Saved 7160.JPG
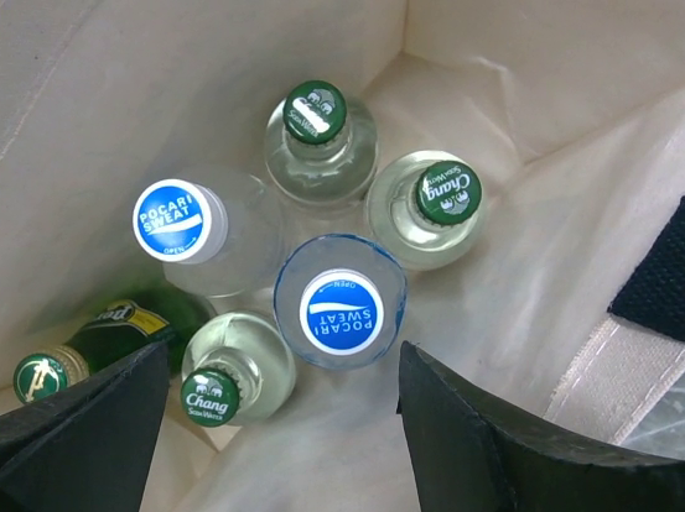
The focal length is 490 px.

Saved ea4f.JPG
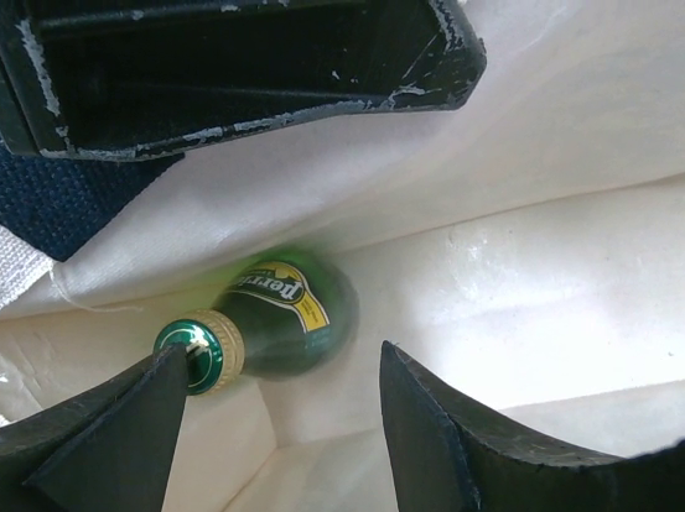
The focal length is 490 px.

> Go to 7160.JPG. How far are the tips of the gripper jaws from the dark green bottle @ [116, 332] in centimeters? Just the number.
13.9
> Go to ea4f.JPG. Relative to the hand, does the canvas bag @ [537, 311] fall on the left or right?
right
